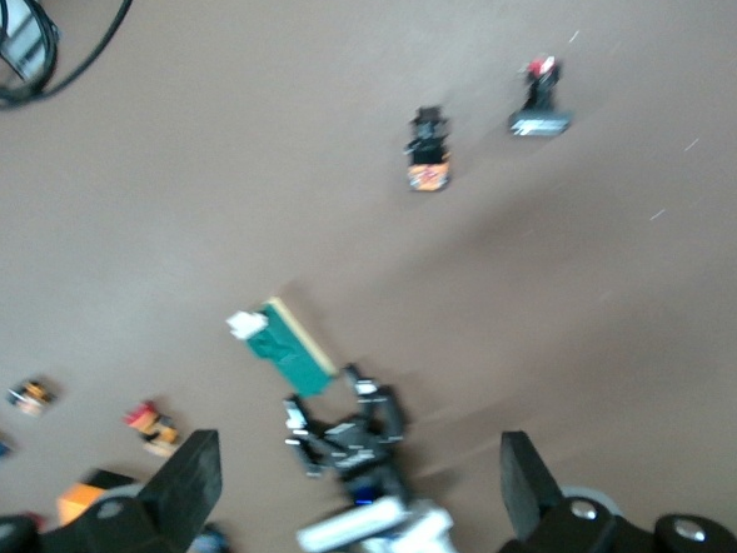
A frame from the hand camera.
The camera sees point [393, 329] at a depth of 21.9in.
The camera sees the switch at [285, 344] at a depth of 21.6in.
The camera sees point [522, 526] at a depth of 4.9in.
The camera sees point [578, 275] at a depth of 19.3in.
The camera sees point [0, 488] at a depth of 32.0in.
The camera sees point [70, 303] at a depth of 25.2in.
